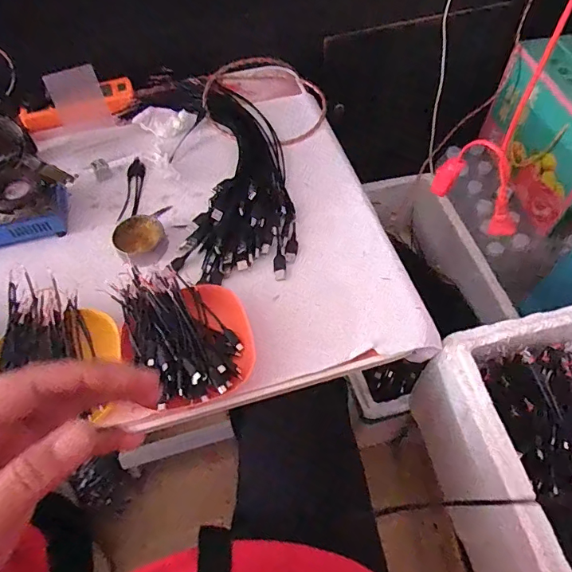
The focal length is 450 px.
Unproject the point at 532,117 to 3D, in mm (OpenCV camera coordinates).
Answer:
(494, -338, 908)

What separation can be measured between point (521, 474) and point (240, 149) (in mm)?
544

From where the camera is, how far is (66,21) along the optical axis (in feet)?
2.285

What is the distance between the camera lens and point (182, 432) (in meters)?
0.892

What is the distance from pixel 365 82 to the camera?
0.908 metres

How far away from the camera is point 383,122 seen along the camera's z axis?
0.972 metres

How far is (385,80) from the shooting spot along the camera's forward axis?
919mm

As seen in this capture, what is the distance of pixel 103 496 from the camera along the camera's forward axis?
859 millimetres

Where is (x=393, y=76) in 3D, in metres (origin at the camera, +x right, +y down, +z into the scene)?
(0.217, -0.423, 0.916)

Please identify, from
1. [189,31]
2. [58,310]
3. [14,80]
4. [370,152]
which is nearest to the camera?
[58,310]

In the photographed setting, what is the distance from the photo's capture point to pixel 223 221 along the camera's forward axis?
583mm

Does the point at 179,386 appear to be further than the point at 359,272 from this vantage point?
No

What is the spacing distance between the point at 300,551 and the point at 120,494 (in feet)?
1.843

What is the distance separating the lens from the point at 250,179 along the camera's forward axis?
2.043 feet

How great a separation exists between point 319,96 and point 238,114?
0.453 feet

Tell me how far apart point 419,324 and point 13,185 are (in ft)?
1.779

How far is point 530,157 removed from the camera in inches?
36.47

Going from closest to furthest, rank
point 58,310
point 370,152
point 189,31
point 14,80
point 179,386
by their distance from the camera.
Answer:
point 179,386 < point 58,310 < point 14,80 < point 189,31 < point 370,152

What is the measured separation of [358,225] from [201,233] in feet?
0.674

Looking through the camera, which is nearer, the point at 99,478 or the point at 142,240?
the point at 142,240

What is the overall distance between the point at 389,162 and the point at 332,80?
0.794 feet

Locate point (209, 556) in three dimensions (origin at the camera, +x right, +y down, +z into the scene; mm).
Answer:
(-70, 246, 412)

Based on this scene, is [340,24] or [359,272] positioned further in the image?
[340,24]
